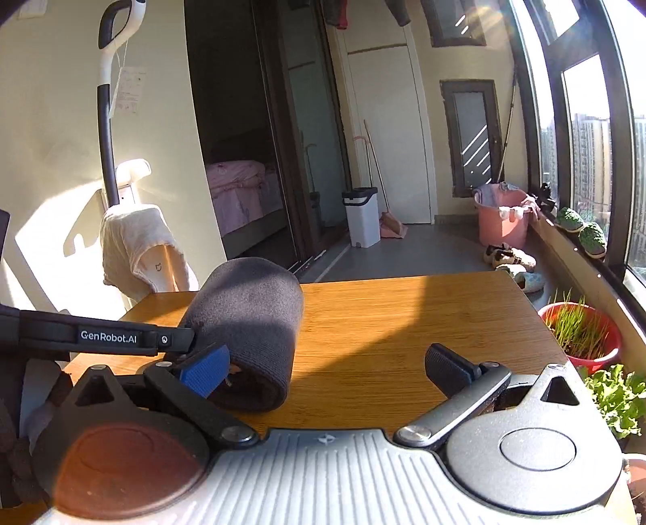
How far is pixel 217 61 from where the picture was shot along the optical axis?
1.451 metres

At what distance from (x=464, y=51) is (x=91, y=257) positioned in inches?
104.17

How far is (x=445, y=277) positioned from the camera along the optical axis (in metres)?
0.382

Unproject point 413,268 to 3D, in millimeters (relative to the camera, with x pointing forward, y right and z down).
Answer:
(1720, 507, -37)

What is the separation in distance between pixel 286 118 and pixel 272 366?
1675mm

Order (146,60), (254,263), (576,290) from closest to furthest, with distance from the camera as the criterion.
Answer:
(254,263), (146,60), (576,290)

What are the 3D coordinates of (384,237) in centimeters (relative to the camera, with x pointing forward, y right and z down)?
(226.0, 44.0, -28.5)

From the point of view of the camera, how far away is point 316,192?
2.276m

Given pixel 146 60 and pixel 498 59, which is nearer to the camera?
pixel 146 60

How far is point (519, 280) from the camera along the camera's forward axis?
4.102 feet

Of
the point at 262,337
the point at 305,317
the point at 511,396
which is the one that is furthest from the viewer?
the point at 305,317

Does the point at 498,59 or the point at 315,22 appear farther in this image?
the point at 315,22

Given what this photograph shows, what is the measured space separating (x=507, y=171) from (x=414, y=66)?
1116mm

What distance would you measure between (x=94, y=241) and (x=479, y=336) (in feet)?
2.674

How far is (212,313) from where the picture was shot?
225mm

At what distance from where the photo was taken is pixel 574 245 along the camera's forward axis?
1102 millimetres

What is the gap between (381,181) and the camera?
235.9 centimetres

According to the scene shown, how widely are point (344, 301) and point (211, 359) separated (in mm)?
268

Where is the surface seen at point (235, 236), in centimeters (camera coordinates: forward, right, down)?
(205.9, -64.8, -27.6)

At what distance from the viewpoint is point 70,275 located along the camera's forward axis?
52.3cm

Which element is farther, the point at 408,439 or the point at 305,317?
the point at 305,317

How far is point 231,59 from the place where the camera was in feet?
4.760

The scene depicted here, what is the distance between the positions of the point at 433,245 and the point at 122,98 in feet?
6.403
